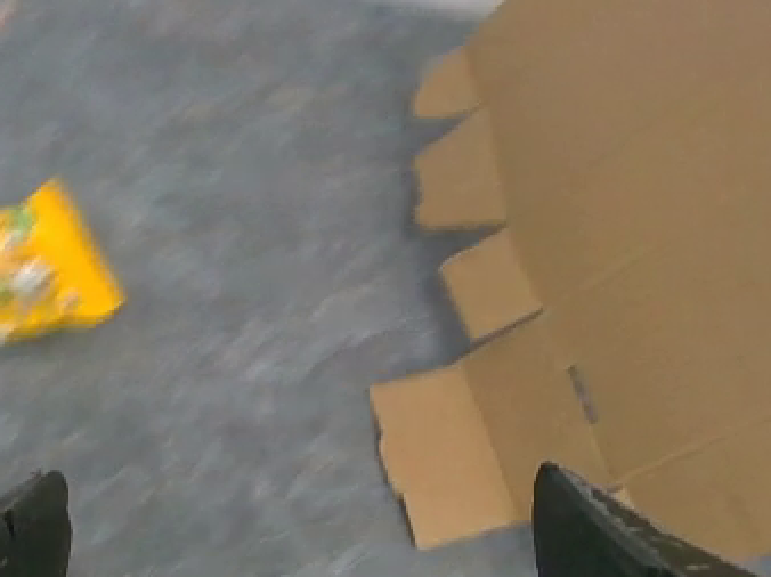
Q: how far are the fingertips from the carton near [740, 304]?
Something like 28.6 centimeters.
